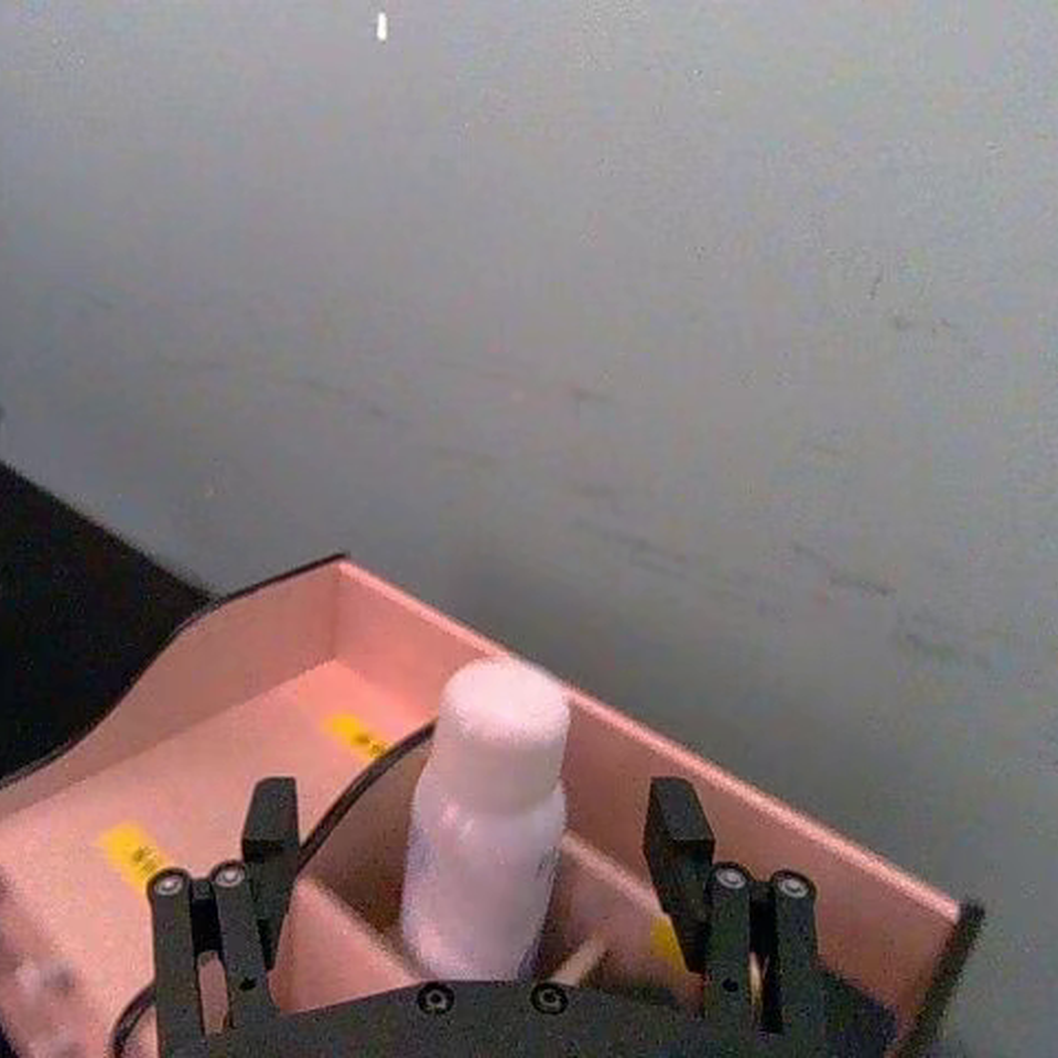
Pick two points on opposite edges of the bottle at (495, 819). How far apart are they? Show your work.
Real size ~ 4.4 cm
Endpoints: (410, 810), (565, 827)
Size in pixels = sqrt((565 - 410)**2 + (827 - 810)**2) = 156 px
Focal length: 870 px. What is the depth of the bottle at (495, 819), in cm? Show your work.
Distance from the camera = focal length * real size / size in pixels = 870 * 4.4 / 156 = 24.5 cm
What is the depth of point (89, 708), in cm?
50.7
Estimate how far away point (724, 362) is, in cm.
33.7
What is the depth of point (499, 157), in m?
0.37
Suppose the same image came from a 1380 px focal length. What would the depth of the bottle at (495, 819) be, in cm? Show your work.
Distance from the camera = focal length * real size / size in pixels = 1380 * 4.4 / 156 = 38.9 cm
